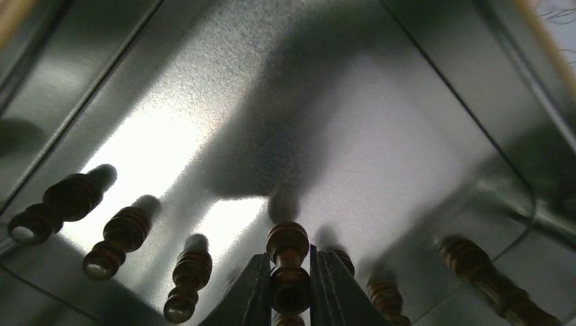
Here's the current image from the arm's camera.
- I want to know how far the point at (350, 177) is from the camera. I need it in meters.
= 0.123
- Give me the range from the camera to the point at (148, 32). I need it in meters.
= 0.098
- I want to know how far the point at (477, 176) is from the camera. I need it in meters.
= 0.128
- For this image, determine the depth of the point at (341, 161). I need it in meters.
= 0.120
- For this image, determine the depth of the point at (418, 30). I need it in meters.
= 0.110
